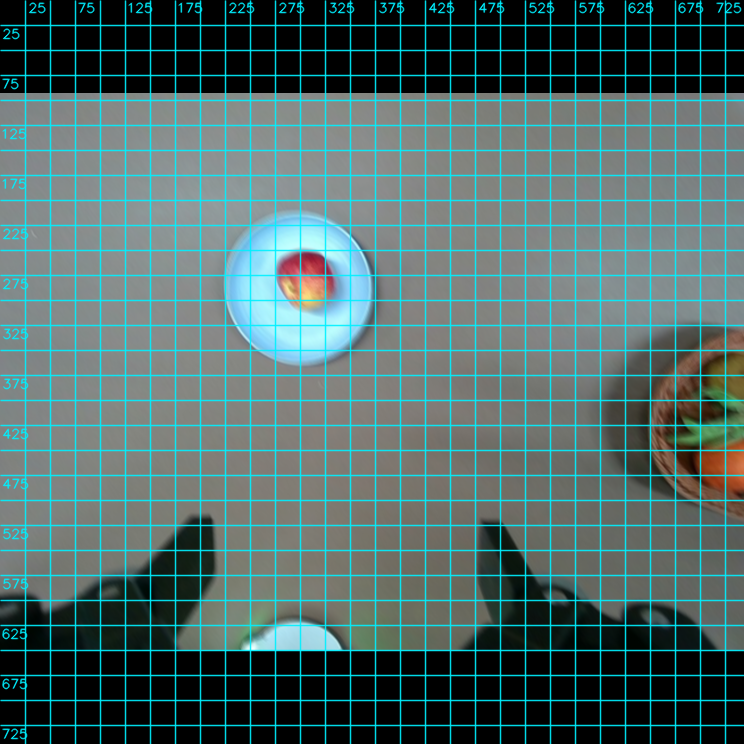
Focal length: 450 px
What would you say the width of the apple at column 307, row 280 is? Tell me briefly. I'd say 6.6 centimetres.
